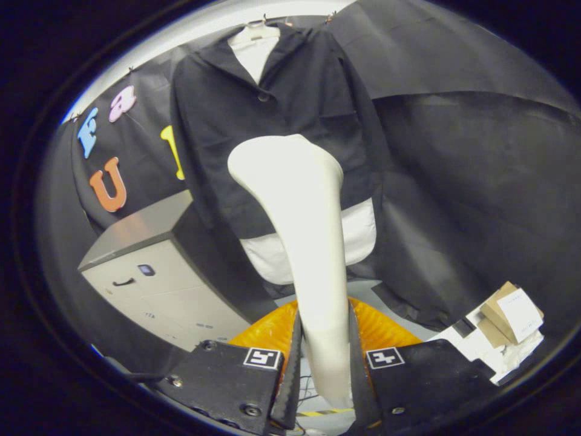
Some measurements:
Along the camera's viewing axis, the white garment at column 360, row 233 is 459 mm out.
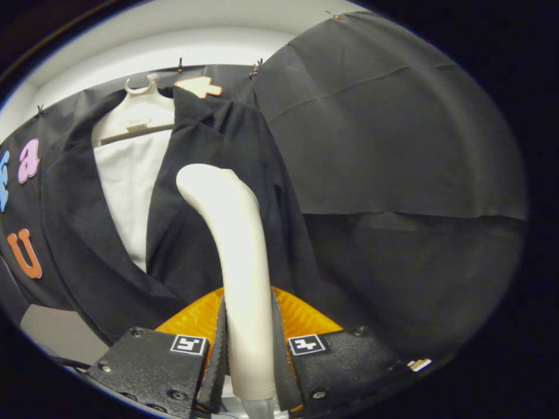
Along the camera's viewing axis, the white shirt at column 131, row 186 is 169 mm out.
